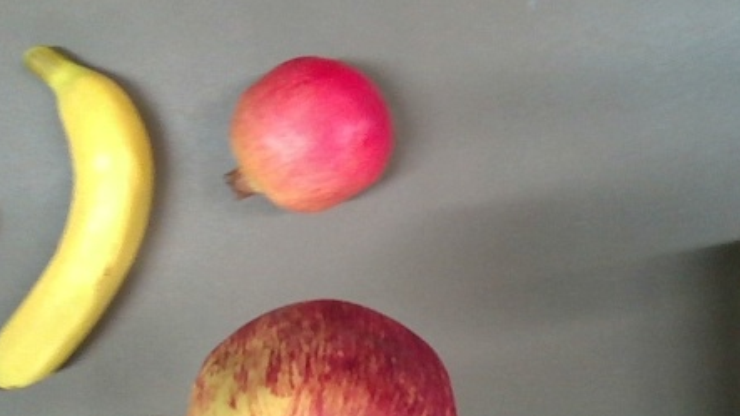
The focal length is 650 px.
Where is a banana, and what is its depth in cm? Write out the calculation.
Position in the image: (87, 268)
Endpoints: (58, 368), (94, 71)
Span in pixels = sqrt((94 - 58)^2 + (368 - 71)^2) = 299 px
Physical span ≈ 16.3 cm
Distance from the camera = focal length * physical span / span in pixels = 650 * 16.3 / 299 = 35.4 cm
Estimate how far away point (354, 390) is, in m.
0.135
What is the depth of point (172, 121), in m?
0.362
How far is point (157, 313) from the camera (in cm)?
37.9
